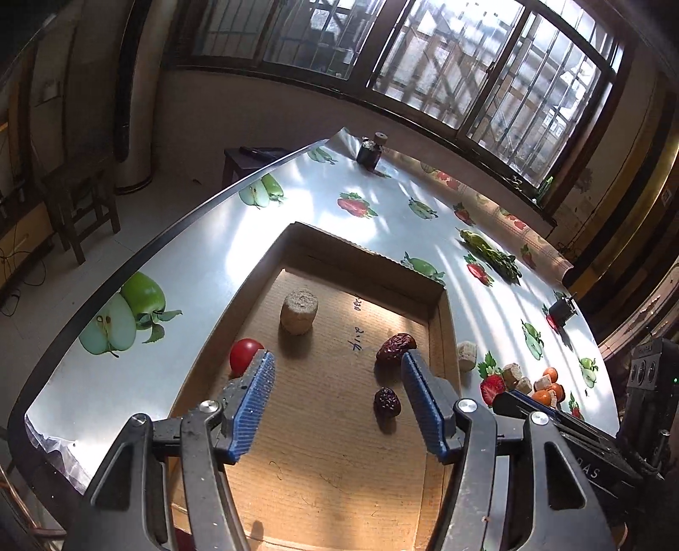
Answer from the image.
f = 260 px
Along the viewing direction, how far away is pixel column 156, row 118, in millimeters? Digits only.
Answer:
1208
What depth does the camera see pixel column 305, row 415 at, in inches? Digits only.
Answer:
7.3
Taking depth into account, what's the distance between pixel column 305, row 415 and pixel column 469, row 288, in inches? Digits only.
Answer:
13.5
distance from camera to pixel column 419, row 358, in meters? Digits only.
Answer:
0.107
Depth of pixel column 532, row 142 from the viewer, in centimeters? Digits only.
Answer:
100.1
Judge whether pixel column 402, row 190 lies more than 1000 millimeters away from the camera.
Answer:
No
